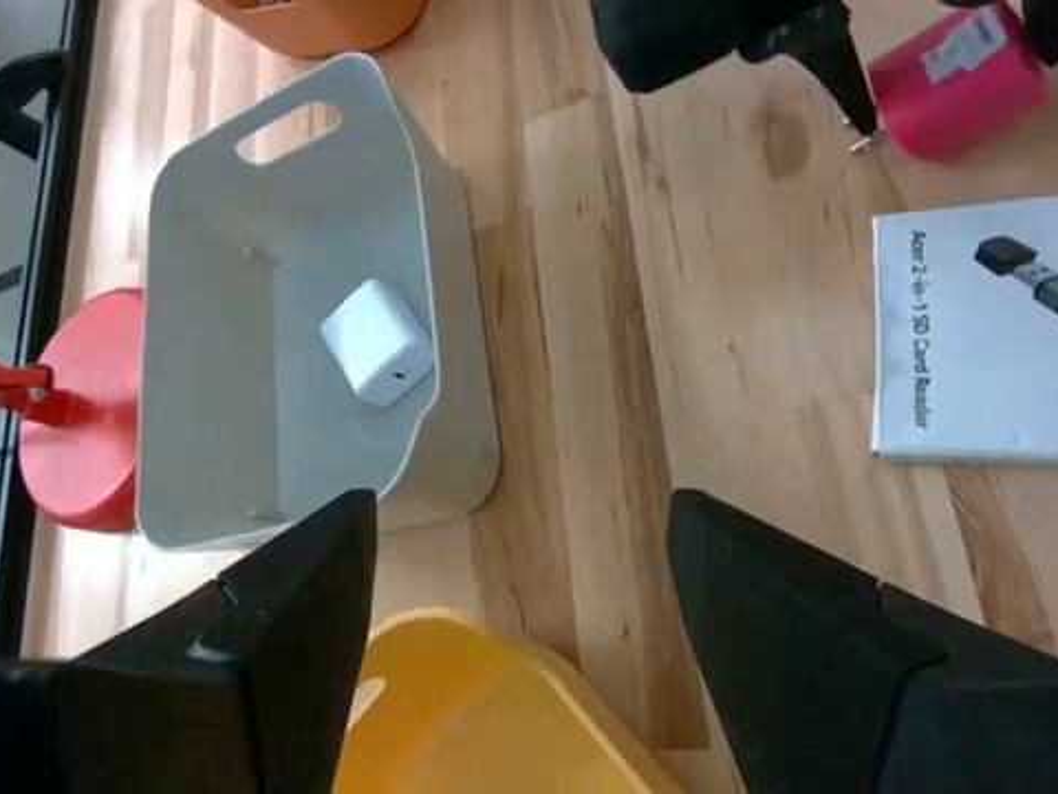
<question>I want to know how far the yellow plastic bin located at (483,720) is from the camera.</question>
<answer>~283 mm</answer>
<question>open gripper how much for the white cube-shaped charger located at (371,329)?</question>
<answer>~40 mm</answer>
<question>The yellow plastic bin located at (483,720) is how far from the white cube-shaped charger located at (371,329)?</question>
<answer>~174 mm</answer>
